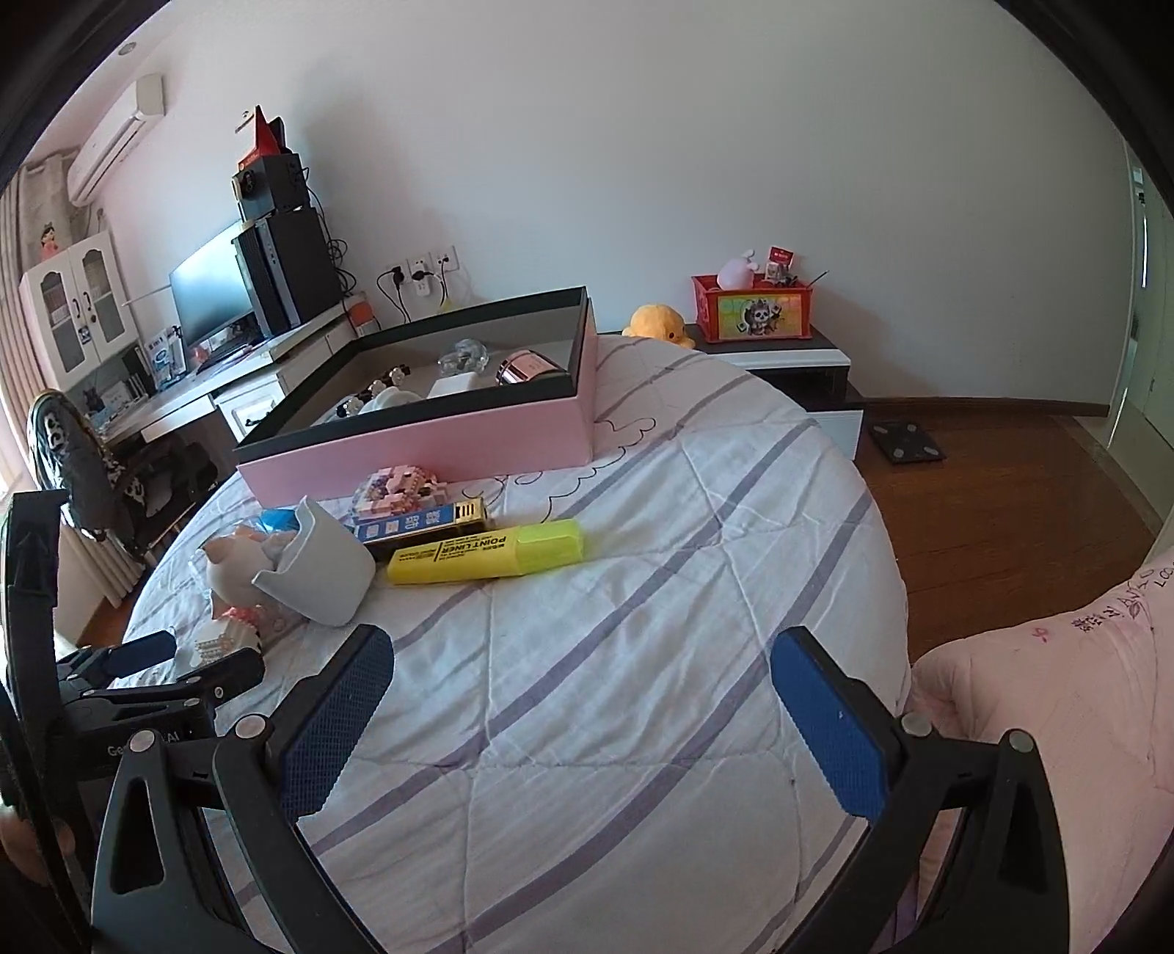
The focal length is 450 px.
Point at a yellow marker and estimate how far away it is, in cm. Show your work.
Location: (489, 551)
Edges: (481, 532), (488, 579)
Size in pixels = √((488 - 481)² + (579 - 532)²) = 48 px
Actual size ≈ 2.4 cm
Distance = focal length · actual size / size in pixels = 450 · 2.4 / 48 = 22.5 cm
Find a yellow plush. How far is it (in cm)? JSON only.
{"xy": [661, 323], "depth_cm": 111.4}
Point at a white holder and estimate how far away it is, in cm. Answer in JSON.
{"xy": [323, 573], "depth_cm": 19.3}
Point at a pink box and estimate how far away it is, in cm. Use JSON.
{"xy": [441, 441], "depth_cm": 27.0}
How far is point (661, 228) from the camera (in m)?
1.188
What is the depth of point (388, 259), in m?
1.266
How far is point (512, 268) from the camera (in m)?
1.296
